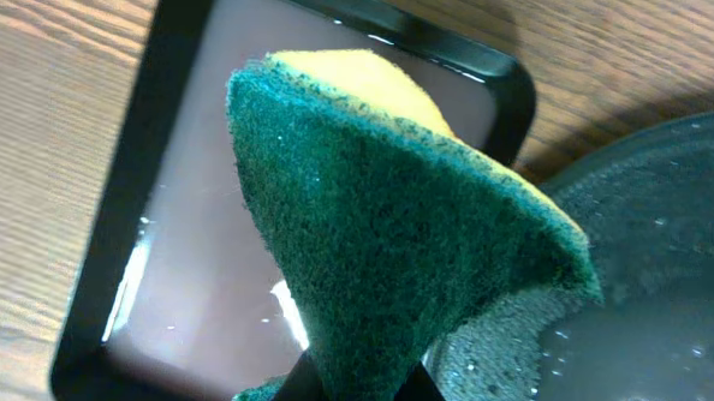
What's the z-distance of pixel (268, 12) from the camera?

22.3 cm.

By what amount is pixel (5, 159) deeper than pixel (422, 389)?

18.1 cm.

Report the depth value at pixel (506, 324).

24.3 cm.

